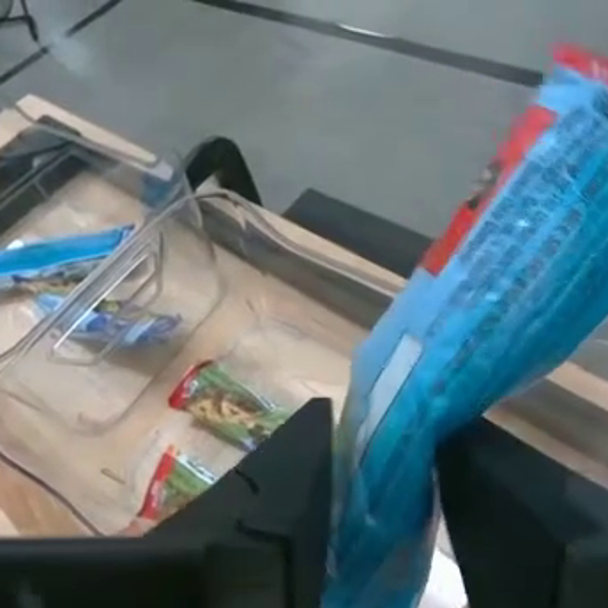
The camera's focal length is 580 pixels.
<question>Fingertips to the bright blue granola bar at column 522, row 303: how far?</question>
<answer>Looks like 38 millimeters.</answer>
